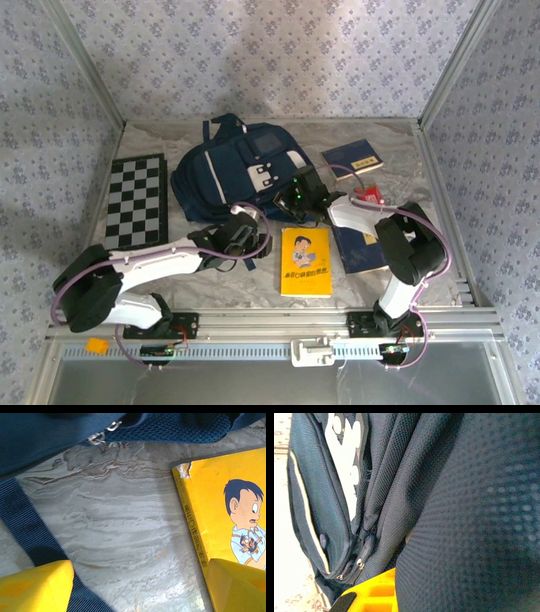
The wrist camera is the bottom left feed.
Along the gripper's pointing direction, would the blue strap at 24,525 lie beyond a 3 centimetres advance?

yep

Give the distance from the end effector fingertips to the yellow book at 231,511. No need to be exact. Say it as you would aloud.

thirteen centimetres

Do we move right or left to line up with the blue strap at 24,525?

left

